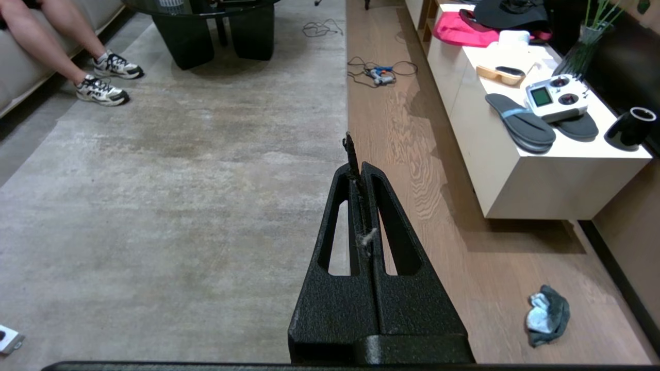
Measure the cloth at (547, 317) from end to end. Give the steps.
True size ~ 17.1 cm
Edges: (541, 286), (552, 341)
Apparent size = sqrt((552 - 541)**2 + (341 - 286)**2) = 56 px
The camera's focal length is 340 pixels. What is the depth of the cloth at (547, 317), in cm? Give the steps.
Depth = focal length * true size / apparent size = 340 * 17.1 / 56 = 103.8 cm
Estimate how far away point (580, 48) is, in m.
1.085
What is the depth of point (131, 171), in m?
1.428
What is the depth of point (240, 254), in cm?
117.5
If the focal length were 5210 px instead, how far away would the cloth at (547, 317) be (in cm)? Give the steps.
Depth = focal length * true size / apparent size = 5210 * 17.1 / 56 = 1590.9 cm
